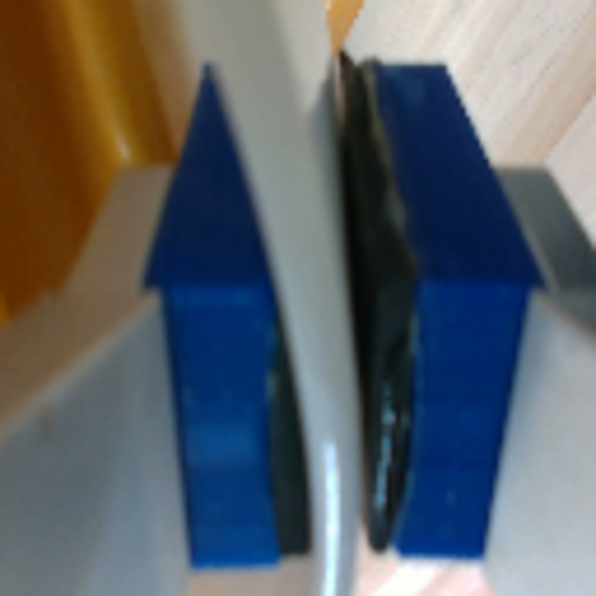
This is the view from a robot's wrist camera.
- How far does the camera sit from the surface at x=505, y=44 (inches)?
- approx. 14 in
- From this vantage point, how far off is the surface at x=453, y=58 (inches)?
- approx. 14 in
